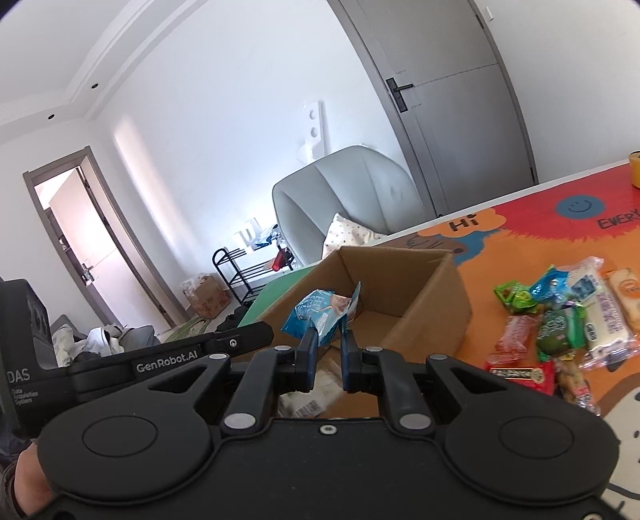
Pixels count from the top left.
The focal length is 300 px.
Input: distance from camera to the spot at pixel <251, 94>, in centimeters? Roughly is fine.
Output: around 177 cm
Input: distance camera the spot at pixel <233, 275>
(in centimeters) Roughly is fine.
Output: around 253 cm
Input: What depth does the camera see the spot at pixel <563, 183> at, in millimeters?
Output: around 439 mm
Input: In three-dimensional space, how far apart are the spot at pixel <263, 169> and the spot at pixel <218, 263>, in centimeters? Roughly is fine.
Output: around 87 cm
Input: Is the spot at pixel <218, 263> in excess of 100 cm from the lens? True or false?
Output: true
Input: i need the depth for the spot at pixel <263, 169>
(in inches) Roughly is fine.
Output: around 80 in
